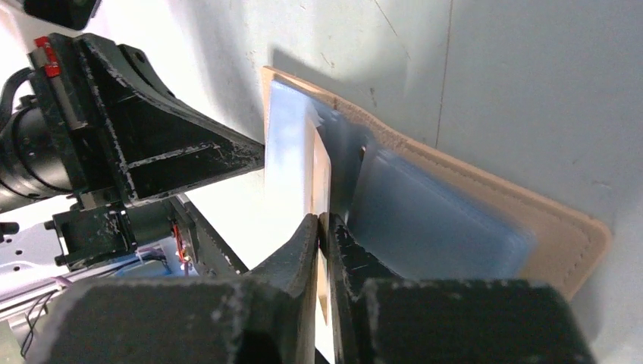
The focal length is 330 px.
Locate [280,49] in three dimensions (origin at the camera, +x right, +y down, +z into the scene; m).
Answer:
(-0.022, -0.068, 0.166)

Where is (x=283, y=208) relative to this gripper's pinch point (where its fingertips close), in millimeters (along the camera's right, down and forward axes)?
(-25, -2, 53)

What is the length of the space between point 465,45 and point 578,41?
0.027 meters

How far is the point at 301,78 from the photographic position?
0.520 ft

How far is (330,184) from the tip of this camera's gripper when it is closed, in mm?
19

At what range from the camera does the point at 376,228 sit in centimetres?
14.2

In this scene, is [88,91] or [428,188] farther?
[88,91]

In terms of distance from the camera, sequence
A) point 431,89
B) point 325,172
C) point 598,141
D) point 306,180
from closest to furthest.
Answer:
point 598,141 → point 431,89 → point 325,172 → point 306,180

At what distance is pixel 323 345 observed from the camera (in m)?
0.221

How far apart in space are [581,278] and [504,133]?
1.67 inches

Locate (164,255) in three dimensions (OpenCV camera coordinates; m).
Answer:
(-0.399, 0.179, 0.810)

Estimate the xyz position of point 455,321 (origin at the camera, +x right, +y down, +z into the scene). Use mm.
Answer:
(13, 14, 32)

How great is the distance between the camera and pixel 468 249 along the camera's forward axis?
0.353 feet

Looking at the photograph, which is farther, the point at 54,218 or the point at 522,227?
the point at 54,218

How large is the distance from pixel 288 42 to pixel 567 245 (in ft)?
0.457

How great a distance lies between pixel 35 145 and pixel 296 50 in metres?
0.165

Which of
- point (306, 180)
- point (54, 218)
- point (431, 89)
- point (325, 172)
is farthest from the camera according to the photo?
point (54, 218)

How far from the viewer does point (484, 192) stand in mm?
99

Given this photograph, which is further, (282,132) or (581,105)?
(282,132)

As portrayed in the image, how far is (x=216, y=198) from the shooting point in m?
0.329

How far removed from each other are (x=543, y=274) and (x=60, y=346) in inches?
4.19

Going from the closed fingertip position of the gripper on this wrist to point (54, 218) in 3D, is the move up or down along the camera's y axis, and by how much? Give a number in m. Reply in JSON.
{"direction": "down", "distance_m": 0.026}

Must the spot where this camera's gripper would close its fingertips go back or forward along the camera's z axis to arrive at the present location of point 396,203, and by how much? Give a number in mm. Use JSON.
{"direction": "back", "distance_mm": 21}

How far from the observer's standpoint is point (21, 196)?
0.206 metres

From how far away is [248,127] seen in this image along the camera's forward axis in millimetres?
222

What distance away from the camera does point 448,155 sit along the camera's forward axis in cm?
10.6

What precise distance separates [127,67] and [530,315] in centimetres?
22.8
